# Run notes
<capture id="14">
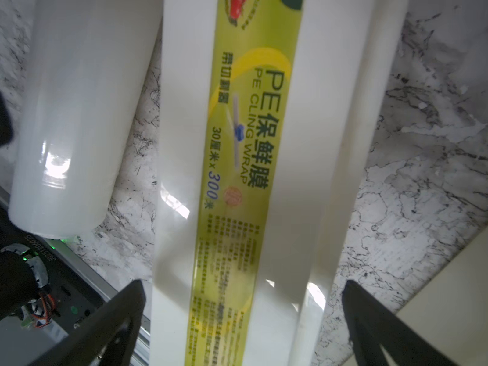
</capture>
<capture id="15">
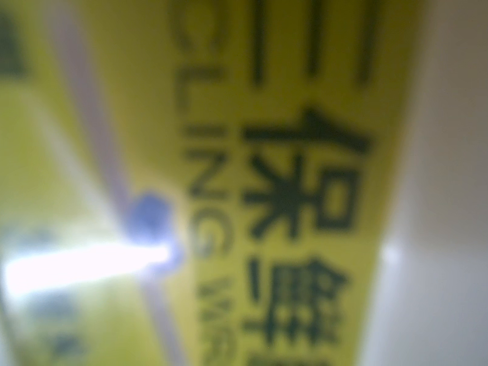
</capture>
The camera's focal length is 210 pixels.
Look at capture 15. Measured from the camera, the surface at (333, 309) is 4 centimetres away.
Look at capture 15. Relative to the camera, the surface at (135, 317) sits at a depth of 5 centimetres.
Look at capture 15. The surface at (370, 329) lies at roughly 4 centimetres from the camera.
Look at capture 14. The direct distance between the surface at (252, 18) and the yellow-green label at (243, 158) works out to 4 centimetres.
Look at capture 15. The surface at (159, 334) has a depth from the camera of 5 centimetres.
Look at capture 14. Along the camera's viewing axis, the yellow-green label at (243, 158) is 8 centimetres out.
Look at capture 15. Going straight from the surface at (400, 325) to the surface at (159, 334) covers 6 centimetres.
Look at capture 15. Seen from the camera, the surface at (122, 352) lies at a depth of 5 centimetres.
